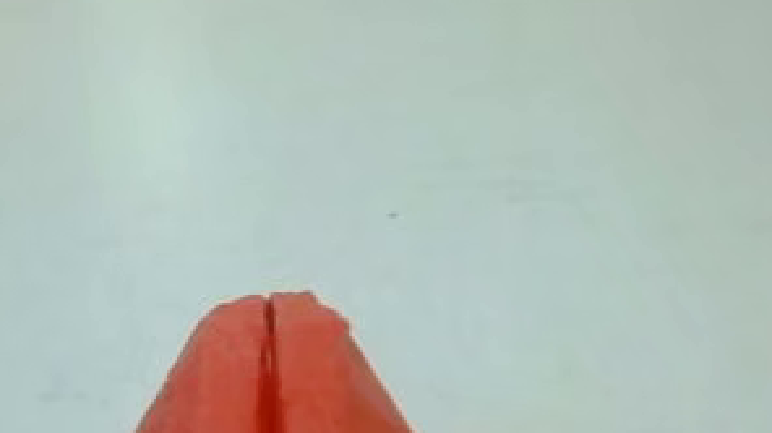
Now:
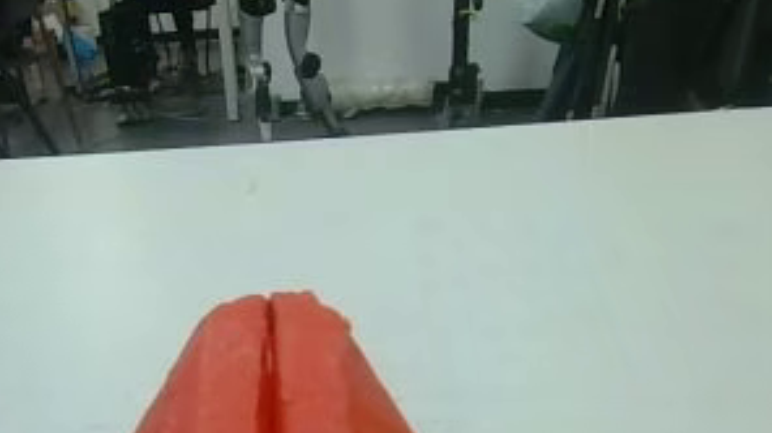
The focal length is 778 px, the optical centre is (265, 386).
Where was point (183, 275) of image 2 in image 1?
[232, 76]
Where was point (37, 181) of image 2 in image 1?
[83, 2]
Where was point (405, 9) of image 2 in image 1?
out of view
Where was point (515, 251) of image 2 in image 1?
[595, 29]
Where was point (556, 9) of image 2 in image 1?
out of view
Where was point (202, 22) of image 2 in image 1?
out of view
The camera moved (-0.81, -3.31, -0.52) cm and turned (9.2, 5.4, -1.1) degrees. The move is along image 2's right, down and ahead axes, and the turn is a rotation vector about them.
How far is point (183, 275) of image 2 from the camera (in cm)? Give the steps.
Same point in image 1: (232, 76)
Lens distortion: small
Corrected for the turn = (232, 76) rotated by (-9.2, -5.4, 1.1) degrees = (166, 210)
Parallax in y = 210 - 275 = -65 px
Pixels from centre = 210 - 386 = -176 px
Depth = (focal length * move down - pixels from centre * move ahead) / parallax = (778 * (-3.31) - (-176) * (-0.52)) / (-65) = (-2575.18 - 91.52) / (-65) = -2666.7 / (-65) = 41.0 cm
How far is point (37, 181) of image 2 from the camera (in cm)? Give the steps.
Same point in image 1: (83, 2)
Lens distortion: small
Corrected for the turn = (83, 2) rotated by (-9.2, -5.4, 1.1) degrees = (24, 136)
Parallax in y = 136 - 181 = -45 px
Pixels from centre = 136 - 386 = -250 px
Depth = (focal length * move down - pixels from centre * move ahead) / parallax = (778 * (-3.31) - (-250) * (-0.52)) / (-45) = (-2575.18 - 130) / (-45) = -2705.18 / (-45) = 60.1 cm
